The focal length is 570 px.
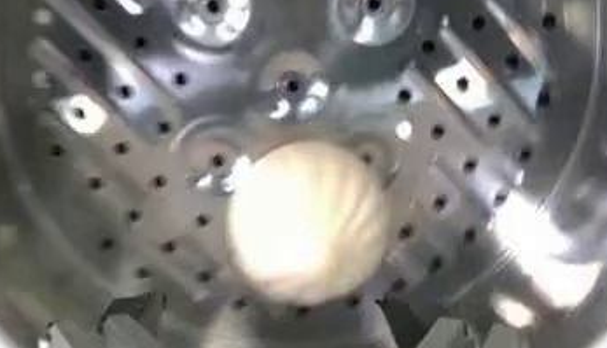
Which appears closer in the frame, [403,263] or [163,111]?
[163,111]

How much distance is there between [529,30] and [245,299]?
192 mm

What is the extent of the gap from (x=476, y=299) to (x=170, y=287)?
0.515 feet

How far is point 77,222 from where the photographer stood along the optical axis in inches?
10.96

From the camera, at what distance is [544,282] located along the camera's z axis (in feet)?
0.871

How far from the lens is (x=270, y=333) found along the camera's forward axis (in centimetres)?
31.3

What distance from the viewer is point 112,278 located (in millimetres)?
288

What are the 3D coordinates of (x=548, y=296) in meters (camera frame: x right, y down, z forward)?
(0.104, 0.052, 0.256)

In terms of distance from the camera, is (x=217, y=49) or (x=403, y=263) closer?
(x=217, y=49)

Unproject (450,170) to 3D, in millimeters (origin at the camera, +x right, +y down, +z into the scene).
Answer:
(71, -2, 290)

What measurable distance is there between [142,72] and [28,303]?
0.379ft

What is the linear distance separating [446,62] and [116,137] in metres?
0.160

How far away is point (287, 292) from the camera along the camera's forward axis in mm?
264

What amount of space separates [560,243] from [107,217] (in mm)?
217

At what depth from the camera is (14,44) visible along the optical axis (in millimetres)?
247

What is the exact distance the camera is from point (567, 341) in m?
0.242

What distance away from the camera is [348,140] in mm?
280

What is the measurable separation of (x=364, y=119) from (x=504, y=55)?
2.74 inches

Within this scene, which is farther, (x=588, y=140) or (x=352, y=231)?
(x=588, y=140)

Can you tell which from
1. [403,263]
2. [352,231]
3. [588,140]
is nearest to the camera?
[352,231]

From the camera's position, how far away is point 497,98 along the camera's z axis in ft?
0.916

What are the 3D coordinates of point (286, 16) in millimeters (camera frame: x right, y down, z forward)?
(-9, -71, 259)

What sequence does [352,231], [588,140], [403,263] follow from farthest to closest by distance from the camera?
[403,263]
[588,140]
[352,231]
